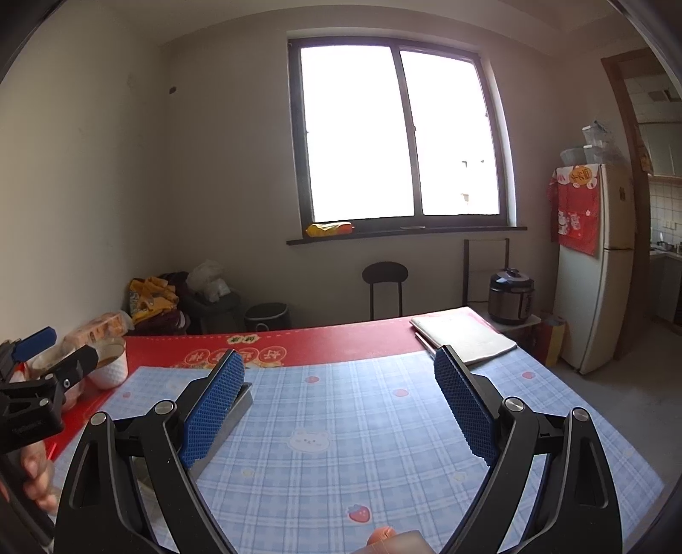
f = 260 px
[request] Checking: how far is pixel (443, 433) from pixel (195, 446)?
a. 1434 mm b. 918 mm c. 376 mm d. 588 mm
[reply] c.
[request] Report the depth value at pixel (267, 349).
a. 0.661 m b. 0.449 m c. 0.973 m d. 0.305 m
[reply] a.
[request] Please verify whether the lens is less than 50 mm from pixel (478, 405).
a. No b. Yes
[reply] a.
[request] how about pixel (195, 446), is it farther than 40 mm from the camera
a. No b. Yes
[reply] b.
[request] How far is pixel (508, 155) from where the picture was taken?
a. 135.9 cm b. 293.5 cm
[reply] a.
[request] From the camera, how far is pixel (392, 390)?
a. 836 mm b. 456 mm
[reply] b.
